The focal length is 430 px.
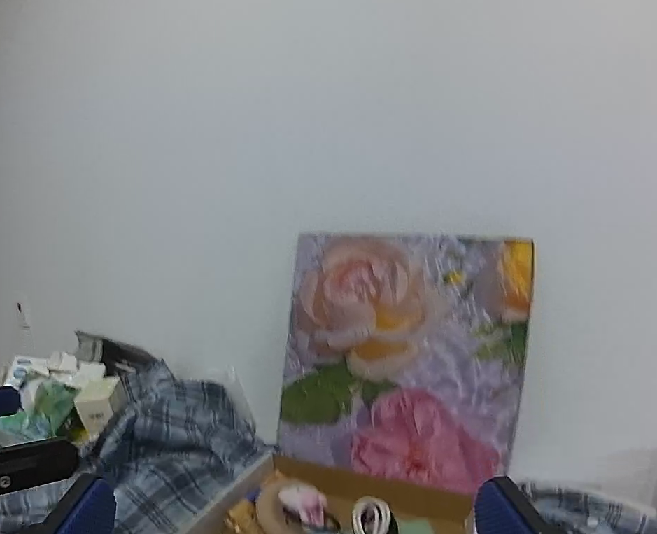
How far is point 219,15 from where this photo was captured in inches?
24.96

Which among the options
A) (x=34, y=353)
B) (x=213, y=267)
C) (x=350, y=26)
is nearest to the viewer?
(x=350, y=26)

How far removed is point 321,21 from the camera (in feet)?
1.84

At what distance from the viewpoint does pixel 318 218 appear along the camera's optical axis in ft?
1.88

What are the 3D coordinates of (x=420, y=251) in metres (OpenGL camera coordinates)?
(0.106, 0.020, -0.494)

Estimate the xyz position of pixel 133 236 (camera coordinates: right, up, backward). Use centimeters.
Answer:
(-34.7, 6.5, -72.5)

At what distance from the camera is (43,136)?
86.7 cm

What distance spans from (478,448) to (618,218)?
0.31 meters

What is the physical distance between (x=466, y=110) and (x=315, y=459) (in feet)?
1.55

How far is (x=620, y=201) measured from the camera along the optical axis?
1.356ft

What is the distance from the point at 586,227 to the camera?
432mm

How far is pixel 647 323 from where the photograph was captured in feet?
1.32

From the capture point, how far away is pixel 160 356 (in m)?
0.71

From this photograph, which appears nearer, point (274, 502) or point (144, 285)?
point (274, 502)

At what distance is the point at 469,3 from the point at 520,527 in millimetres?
591

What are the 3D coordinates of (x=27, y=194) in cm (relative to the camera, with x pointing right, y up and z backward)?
(-75.4, 22.6, -90.3)

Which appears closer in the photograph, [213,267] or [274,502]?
[274,502]

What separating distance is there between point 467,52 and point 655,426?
0.51m

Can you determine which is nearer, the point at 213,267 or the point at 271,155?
the point at 271,155

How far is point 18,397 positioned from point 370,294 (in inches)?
15.38

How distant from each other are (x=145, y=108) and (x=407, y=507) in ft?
2.47

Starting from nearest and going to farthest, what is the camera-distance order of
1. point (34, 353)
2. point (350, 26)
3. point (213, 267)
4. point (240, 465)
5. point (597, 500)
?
point (597, 500) < point (240, 465) < point (350, 26) < point (213, 267) < point (34, 353)

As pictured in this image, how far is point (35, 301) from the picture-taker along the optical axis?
0.91 m
